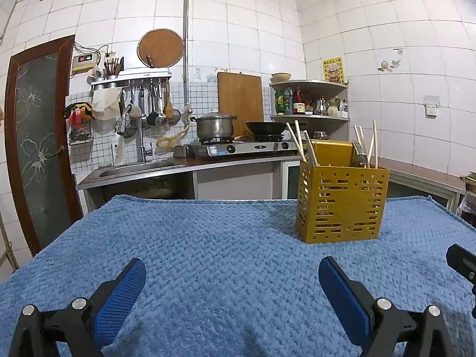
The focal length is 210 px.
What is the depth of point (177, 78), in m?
1.381
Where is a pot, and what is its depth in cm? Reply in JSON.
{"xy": [215, 127], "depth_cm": 125.2}
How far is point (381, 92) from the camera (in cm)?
123.7
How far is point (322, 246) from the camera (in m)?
0.315
